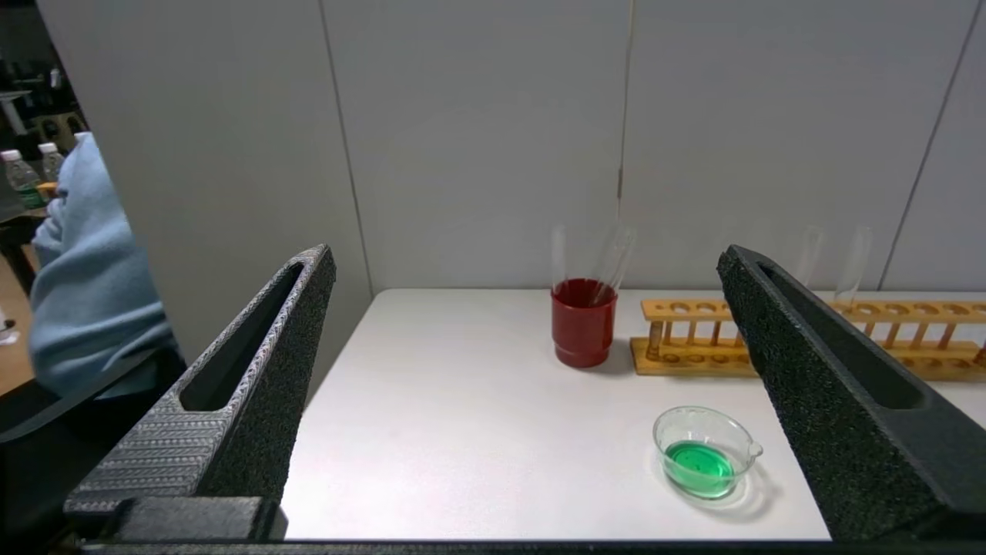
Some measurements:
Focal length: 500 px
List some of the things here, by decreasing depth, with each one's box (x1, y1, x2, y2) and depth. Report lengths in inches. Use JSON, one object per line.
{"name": "glass test tube", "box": [551, 224, 567, 294], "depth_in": 29.9}
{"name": "glass test tube", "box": [834, 225, 873, 309], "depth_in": 28.5}
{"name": "glass test tube", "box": [794, 225, 825, 288], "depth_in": 28.4}
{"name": "wooden test tube rack", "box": [631, 299, 986, 382], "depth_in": 23.8}
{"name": "red cup", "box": [552, 278, 618, 368], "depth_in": 23.5}
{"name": "glass bowl", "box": [652, 406, 763, 499], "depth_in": 18.9}

